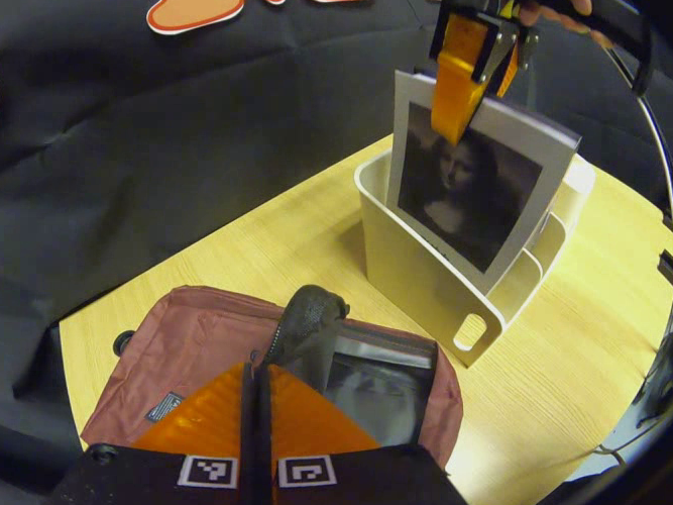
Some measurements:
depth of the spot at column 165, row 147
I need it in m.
Depth: 0.373 meters.
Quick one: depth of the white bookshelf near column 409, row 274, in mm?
The camera is 381 millimeters from the white bookshelf near column 409, row 274.
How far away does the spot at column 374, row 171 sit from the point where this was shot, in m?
Somewhere near 0.381 meters.
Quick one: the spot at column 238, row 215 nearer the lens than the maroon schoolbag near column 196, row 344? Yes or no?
no
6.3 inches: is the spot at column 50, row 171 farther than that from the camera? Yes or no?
yes
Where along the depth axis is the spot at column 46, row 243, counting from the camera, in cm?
Around 33.3 centimeters.
